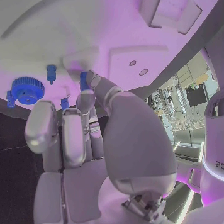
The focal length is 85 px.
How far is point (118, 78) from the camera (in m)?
0.177
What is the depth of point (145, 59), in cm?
13.5
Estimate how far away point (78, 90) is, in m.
0.186
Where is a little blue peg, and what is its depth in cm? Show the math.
Pixel: (51, 72)
Edge pixels: (51, 64), (51, 84)
Size in pixels = 84 − 64 = 20 px
Real size ≈ 2.4 cm
Depth = focal length × real size / size in pixels = 85 × 2.4 / 20 = 10.2 cm
